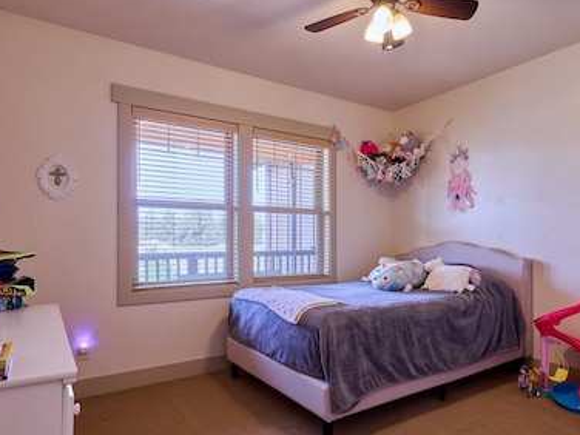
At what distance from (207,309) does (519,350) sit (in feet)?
8.60

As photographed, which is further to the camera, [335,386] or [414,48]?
[414,48]

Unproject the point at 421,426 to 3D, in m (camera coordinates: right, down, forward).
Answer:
(0.81, 1.28, 2.22)

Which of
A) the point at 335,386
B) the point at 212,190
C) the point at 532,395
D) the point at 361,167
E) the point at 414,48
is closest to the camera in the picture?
the point at 335,386

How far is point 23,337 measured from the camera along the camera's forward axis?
1529 mm

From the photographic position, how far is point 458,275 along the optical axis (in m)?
2.96

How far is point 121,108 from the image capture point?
3.24m

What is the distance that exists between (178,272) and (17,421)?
2420 millimetres

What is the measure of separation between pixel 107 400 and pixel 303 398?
1509 mm

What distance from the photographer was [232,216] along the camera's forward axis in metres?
3.64

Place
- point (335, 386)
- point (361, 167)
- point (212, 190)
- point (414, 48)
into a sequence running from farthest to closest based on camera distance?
1. point (361, 167)
2. point (212, 190)
3. point (414, 48)
4. point (335, 386)

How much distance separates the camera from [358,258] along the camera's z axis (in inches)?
168

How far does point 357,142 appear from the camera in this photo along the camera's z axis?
171 inches

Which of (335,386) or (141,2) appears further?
(141,2)

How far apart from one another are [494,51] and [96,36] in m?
2.99

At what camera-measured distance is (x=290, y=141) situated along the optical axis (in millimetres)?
3936

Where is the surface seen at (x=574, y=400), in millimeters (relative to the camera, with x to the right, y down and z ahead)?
(1915, 1229, 2313)

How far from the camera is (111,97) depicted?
321cm

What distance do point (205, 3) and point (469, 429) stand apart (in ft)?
10.1

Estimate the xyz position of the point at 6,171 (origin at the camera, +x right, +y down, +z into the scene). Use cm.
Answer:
(-182, -28, 292)

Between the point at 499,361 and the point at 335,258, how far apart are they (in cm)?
185

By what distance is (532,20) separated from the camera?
255 cm

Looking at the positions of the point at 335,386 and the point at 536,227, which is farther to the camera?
the point at 536,227
